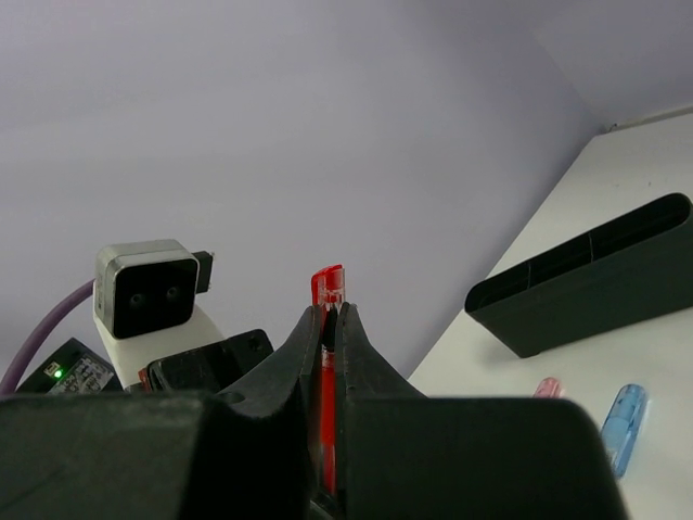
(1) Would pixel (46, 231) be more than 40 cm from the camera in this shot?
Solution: yes
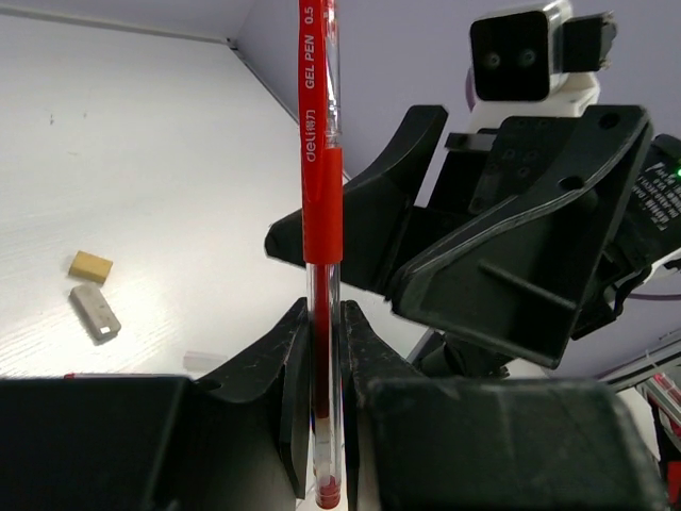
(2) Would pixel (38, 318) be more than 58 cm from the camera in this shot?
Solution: no
